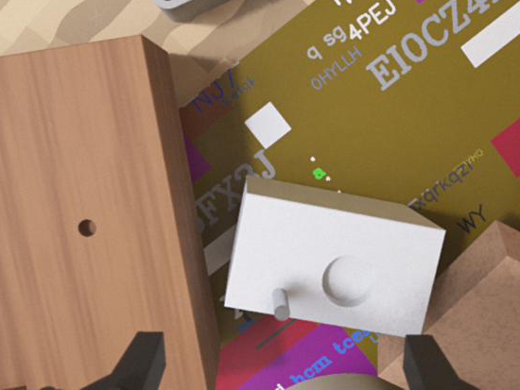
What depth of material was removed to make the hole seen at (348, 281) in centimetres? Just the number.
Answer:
0.7
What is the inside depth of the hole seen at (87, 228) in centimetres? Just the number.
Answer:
0.6
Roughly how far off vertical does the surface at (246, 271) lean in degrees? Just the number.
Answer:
90
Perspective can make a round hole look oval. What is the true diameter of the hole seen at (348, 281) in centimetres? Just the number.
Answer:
2.4
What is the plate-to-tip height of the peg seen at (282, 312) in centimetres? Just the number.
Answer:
1.9
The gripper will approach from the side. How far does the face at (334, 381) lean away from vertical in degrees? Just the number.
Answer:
2
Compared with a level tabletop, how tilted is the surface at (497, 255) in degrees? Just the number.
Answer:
90
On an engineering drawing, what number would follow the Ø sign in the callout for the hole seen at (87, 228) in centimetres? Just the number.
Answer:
0.7
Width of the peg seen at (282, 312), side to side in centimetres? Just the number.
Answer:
0.7
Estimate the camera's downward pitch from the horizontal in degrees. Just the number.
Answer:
80
